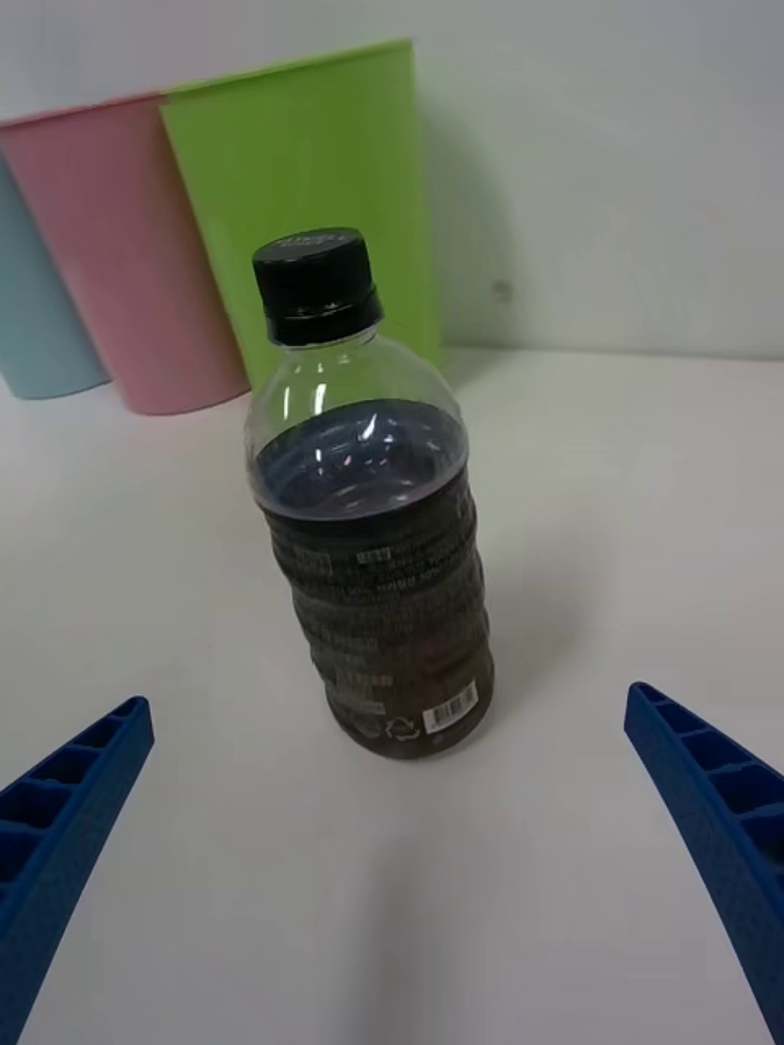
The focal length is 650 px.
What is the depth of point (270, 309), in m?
0.165
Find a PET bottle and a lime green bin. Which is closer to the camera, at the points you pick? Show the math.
PET bottle: pixel (371, 523), depth ~ 17.8 cm
Lime green bin: pixel (312, 214), depth ~ 36.8 cm
Compare the depths: 17.8 < 36.8
Closer: PET bottle
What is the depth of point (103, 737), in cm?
12.6
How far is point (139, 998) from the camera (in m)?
0.195
